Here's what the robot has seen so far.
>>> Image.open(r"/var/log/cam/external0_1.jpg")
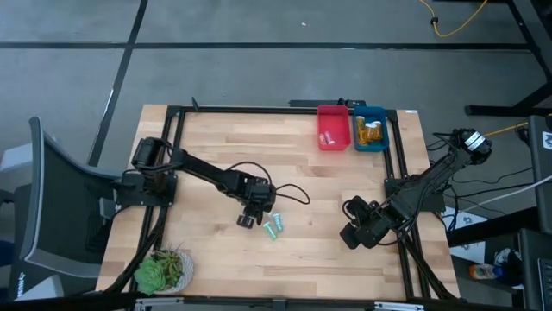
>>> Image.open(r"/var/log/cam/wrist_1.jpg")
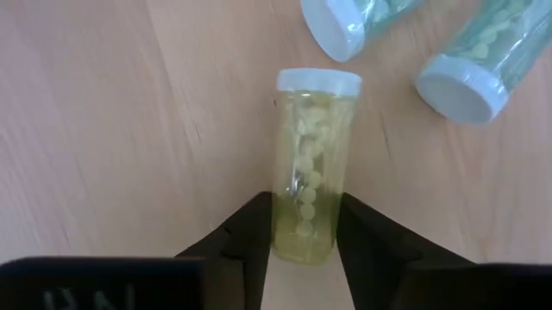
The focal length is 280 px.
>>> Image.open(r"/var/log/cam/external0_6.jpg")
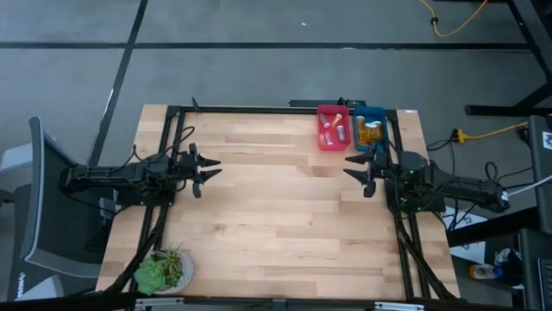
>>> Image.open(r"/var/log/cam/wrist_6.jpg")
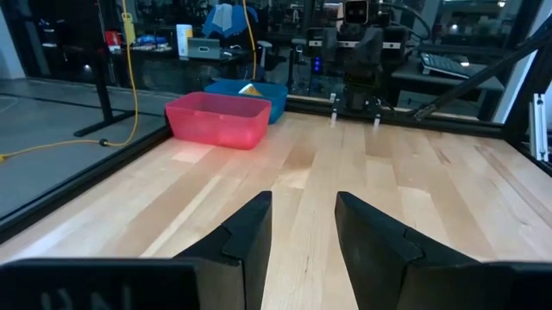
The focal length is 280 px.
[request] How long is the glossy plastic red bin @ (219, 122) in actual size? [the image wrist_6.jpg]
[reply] 198 mm
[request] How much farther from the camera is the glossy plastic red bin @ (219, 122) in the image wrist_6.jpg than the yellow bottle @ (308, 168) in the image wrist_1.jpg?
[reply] 421 mm
